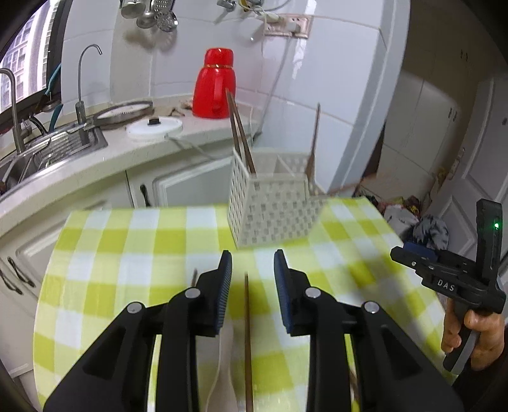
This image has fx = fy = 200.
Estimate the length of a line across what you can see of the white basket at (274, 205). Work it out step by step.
Physical size ≈ 15.1 cm
Edge pixels: (274, 242), (281, 152)
Size in pixels = √((281 − 274)² + (242 − 152)²) = 90 px
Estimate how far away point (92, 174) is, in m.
0.292
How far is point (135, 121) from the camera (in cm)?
43.5
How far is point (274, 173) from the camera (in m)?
0.323
